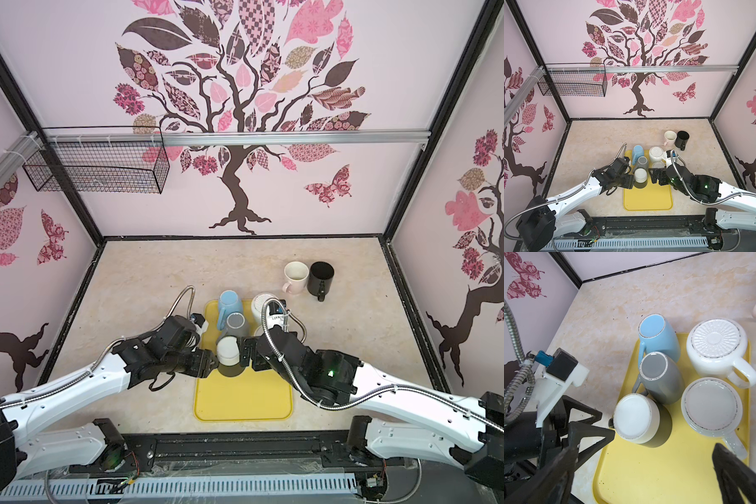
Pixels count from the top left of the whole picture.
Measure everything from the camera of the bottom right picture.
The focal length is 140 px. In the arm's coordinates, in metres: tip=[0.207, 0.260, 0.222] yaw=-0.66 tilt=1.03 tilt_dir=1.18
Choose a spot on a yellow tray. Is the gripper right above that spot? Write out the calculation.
Yellow tray: at (655, 481)
Where the gripper would land: (688, 453)
Gap right in the image ~ -0.067 m
Gap up in the image ~ -0.043 m
Image right, in the arm's axes = (cos(yaw), sin(yaw)) = (cos(-0.66), sin(-0.66)) = (0.790, -0.613)
Image up, in the arm's axes = (-sin(yaw), cos(yaw)) = (0.613, 0.790)
Move = gap right * image right + gap up * image up = -0.067 * (0.790, -0.613) + (-0.043) * (0.613, 0.790) = (-0.079, 0.007) m
New position = tip + move = (0.207, 0.260) + (-0.079, 0.007) = (0.128, 0.267) m
Length of the move = sqrt((-0.079)**2 + 0.007**2) = 0.079 m
Lined up (within 0.02 m)? 0.079 >= 0.02, so no
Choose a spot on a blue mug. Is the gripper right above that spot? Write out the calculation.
Blue mug: at (657, 337)
Where the gripper would land: (688, 453)
Gap right in the image ~ -0.013 m
Gap up in the image ~ 0.183 m
Image right, in the arm's axes = (cos(yaw), sin(yaw)) = (cos(-0.66), sin(-0.66)) = (0.790, -0.613)
Image up, in the arm's axes = (-sin(yaw), cos(yaw)) = (0.613, 0.790)
Move = gap right * image right + gap up * image up = -0.013 * (0.790, -0.613) + 0.183 * (0.613, 0.790) = (0.102, 0.153) m
New position = tip + move = (0.207, 0.260) + (0.102, 0.153) = (0.309, 0.413) m
Length of the move = sqrt(0.102**2 + 0.153**2) = 0.184 m
Lined up (within 0.02 m)? 0.184 >= 0.02, so no
